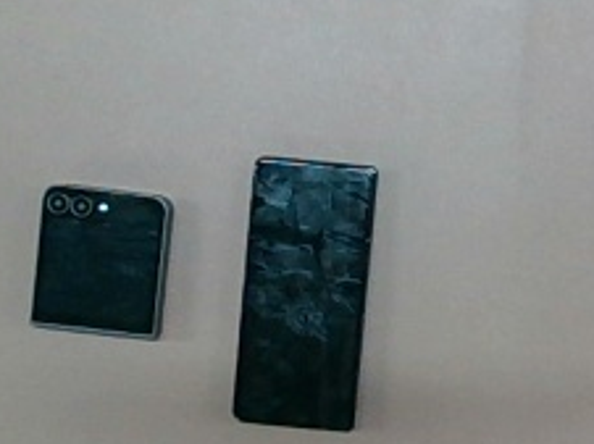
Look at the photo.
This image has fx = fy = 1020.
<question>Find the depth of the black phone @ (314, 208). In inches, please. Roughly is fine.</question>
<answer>The distance from the camera to the black phone @ (314, 208) is 23 inches.</answer>
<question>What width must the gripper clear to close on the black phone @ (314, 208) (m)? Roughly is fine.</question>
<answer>The black phone @ (314, 208) measures 0.07 meters across.</answer>
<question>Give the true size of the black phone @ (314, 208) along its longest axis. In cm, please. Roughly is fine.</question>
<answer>In the real world, the longest dimension of the black phone @ (314, 208) is about 16 centimeters.</answer>
